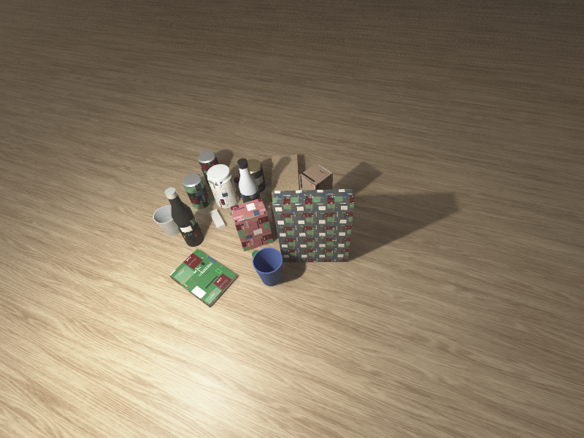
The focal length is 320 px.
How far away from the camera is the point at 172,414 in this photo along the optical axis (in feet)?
2.50

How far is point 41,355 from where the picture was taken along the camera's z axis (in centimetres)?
87.4

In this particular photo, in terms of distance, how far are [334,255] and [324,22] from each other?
1854mm

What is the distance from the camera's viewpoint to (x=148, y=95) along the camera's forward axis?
172.3 centimetres

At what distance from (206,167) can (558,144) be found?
1.34 metres

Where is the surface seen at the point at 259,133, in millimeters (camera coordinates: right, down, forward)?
(-143, -375, 1434)

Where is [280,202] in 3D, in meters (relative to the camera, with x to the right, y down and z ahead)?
(-0.028, -0.040, 0.801)

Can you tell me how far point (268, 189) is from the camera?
121.1cm

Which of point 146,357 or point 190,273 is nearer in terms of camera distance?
point 146,357

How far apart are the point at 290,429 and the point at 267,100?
1.38m

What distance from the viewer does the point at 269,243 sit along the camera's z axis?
105.1 cm

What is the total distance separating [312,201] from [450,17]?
2.03m

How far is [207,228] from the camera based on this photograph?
111.2 cm

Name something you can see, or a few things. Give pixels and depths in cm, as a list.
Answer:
- box (285,173): 119.6 cm
- book (204,277): 97.0 cm
- block (217,219): 111.3 cm
- jar (223,185): 107.4 cm

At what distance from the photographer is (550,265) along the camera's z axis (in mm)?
932

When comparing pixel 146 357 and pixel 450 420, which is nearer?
pixel 450 420

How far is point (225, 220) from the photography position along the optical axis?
1.13m
